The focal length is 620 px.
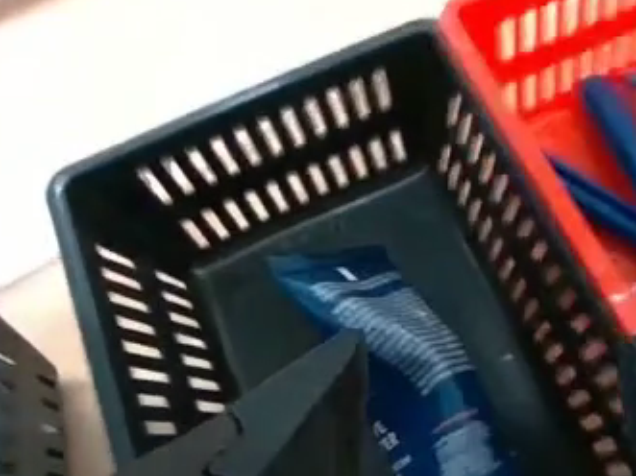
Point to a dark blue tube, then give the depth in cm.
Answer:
(404, 350), 15.6 cm

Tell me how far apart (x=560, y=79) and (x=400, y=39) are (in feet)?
0.21

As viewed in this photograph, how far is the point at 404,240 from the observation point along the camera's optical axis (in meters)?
0.20

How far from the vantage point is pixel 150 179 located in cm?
18.1

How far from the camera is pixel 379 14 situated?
24.2cm

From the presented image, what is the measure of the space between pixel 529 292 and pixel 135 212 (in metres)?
0.11

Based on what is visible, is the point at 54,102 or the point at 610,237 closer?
the point at 610,237

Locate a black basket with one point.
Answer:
(146, 187)

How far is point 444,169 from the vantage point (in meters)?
0.19

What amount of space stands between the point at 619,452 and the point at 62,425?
0.523 feet

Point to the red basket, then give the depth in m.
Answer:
(587, 14), 0.179 m

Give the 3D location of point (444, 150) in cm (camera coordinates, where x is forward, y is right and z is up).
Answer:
(18.4, 3.8, 2.6)

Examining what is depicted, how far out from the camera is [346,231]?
0.21 metres

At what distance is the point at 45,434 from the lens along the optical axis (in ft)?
0.60

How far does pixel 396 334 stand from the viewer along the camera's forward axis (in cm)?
15.7

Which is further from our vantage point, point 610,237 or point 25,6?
point 25,6

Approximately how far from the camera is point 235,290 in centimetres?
20.7

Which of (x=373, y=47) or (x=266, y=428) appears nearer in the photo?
(x=266, y=428)

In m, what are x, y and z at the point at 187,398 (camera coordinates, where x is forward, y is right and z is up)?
(0.172, -0.033, -0.042)
